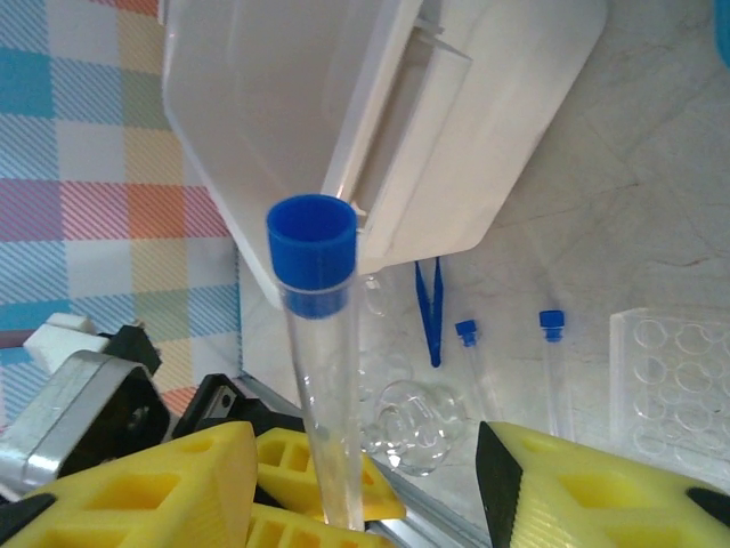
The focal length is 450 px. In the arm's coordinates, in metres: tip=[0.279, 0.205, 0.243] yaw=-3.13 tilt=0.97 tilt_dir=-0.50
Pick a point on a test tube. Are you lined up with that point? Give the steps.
Test tube: at (551, 319)
Going straight down, the gripper lands at: (715, 326)
Gap right in the image ~ -0.088 m
Gap up in the image ~ -0.004 m
Image right, in the arm's axes = (cos(yaw), sin(yaw)) = (cos(-3.13), sin(-3.13)) = (-1.000, -0.012)
Image up, in the arm's axes = (-sin(yaw), cos(yaw)) = (0.012, -1.000)
Move = gap right * image right + gap up * image up = -0.088 * (-1.000, -0.012) + (-0.004) * (0.012, -1.000) = (0.088, 0.005) m
Goal = tip + move = (0.279, 0.205) + (0.088, 0.005) = (0.367, 0.210) m
Distance to move = sqrt(0.088**2 + 0.005**2) = 0.088 m
Lined up (within 0.02 m)? 0.088 >= 0.02, so no
